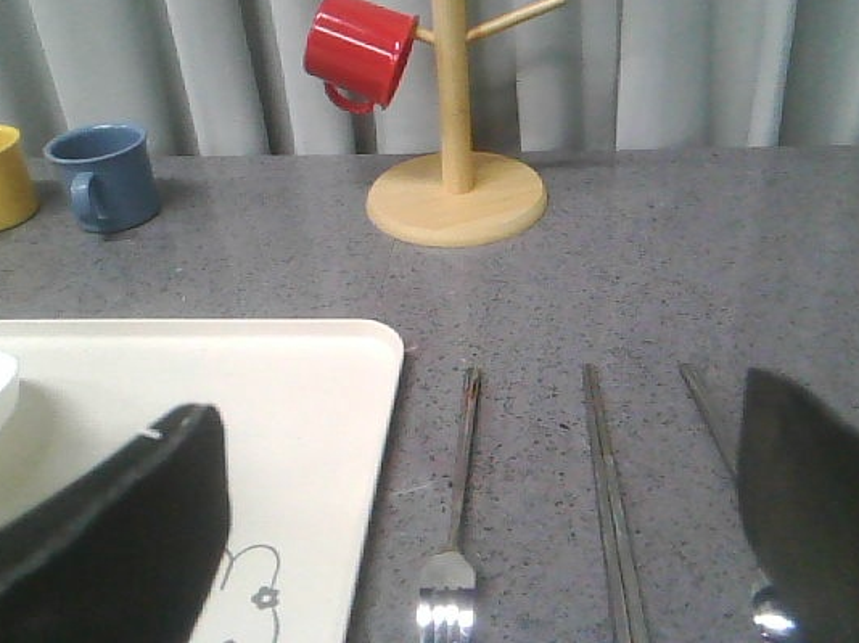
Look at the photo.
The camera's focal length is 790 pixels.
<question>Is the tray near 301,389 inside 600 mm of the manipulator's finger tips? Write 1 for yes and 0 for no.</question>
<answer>1</answer>
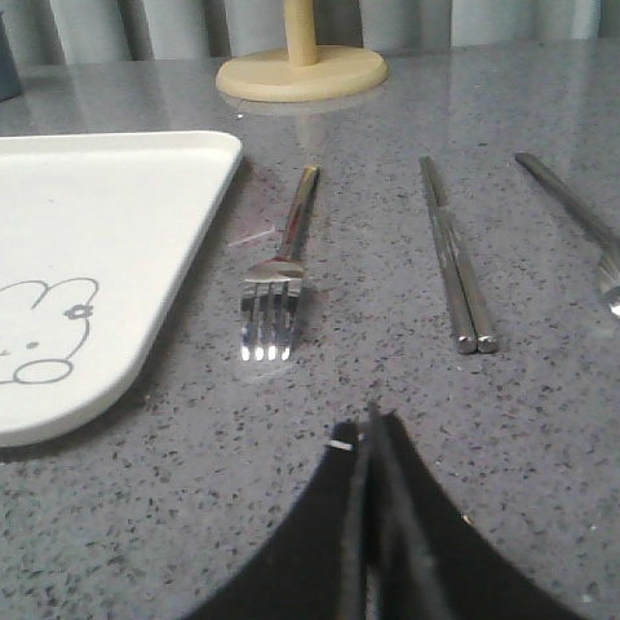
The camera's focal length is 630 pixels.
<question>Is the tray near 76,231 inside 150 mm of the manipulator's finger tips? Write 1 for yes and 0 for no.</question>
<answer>0</answer>
